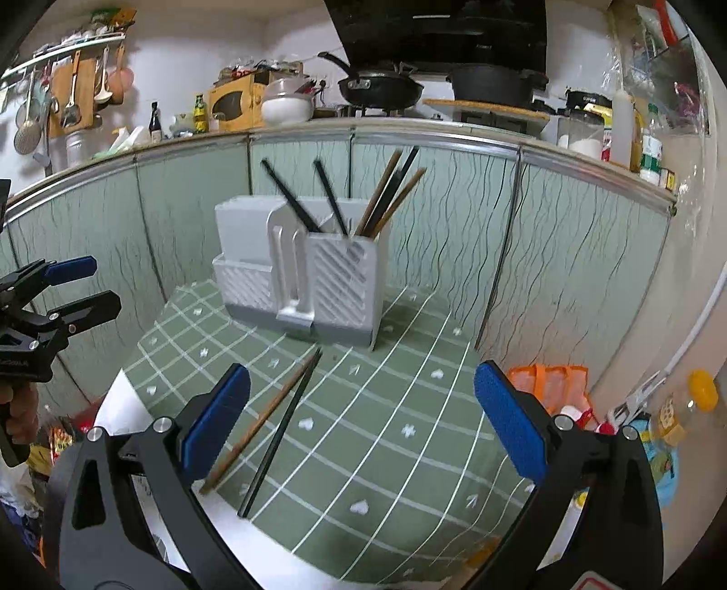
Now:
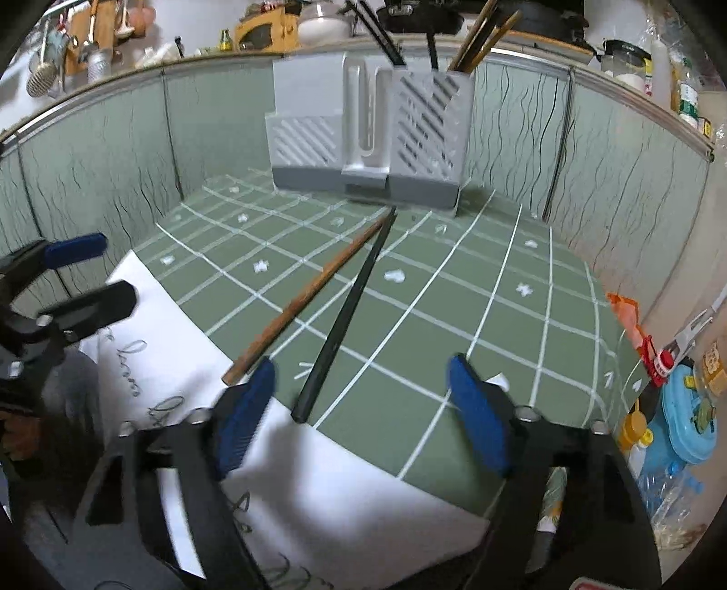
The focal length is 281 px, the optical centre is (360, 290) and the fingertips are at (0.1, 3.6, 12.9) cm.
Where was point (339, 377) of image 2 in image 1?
[264, 494]
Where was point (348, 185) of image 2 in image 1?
[283, 326]
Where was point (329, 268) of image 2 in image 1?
[262, 416]
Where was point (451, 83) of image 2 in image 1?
[358, 247]
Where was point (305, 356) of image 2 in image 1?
[244, 480]
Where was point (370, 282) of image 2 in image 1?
[288, 429]
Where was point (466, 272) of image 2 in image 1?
[362, 417]
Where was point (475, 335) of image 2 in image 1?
[353, 473]
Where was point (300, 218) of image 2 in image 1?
[246, 359]
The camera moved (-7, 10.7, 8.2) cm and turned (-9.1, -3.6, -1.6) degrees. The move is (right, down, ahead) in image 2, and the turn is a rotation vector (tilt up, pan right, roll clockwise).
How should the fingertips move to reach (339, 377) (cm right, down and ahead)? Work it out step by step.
Same point in image 1: (264, 494)
Lens distortion: too large to triangulate
Depth by eye ≈ 14.7 cm
Right of the camera = (x - centre x) · depth / focal length = (339 - 360) · 14.7 / 281 = -1.1 cm
Down from the camera = (y - centre y) · depth / focal length = (377 - 290) · 14.7 / 281 = 4.6 cm
Offset = (right, down, depth) - fingertips = (-1.1, 4.6, 14.7) - (0.1, 3.6, 12.9) = (-1.2, 1.0, 1.8) cm
Would the fingertips close on that exact spot? maybe
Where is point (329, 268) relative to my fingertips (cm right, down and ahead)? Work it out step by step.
Same point in image 1: (262, 416)
Lens distortion: too large to triangulate
Depth by eye ≈ 21.4 cm
Right of the camera = (x - centre x) · depth / focal length = (329 - 360) · 21.4 / 281 = -2.4 cm
Down from the camera = (y - centre y) · depth / focal length = (268 - 290) · 21.4 / 281 = -1.7 cm
Offset = (right, down, depth) - fingertips = (-2.4, -1.7, 21.4) - (0.1, 3.6, 12.9) = (-2.5, -5.3, 8.5) cm
Would the fingertips close on that exact spot? no
